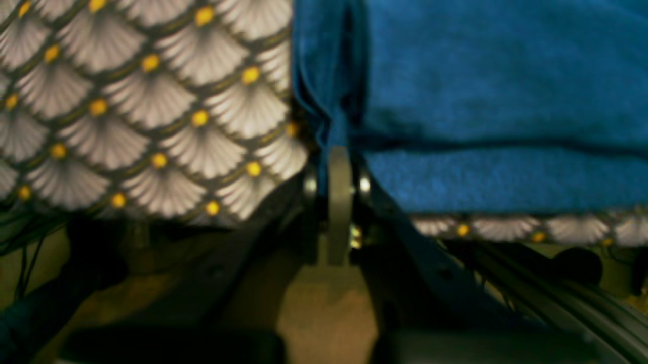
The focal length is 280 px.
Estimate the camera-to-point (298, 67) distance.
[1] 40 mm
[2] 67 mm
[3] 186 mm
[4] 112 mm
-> [4]
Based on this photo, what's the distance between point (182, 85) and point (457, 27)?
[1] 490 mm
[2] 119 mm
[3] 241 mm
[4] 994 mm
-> [2]
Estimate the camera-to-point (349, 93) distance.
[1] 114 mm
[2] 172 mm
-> [1]
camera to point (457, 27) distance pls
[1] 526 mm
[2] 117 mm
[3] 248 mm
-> [2]
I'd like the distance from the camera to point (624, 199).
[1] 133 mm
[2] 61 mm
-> [1]
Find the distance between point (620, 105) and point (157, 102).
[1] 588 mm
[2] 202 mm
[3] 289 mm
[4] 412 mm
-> [2]
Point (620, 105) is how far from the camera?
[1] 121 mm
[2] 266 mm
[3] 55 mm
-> [1]
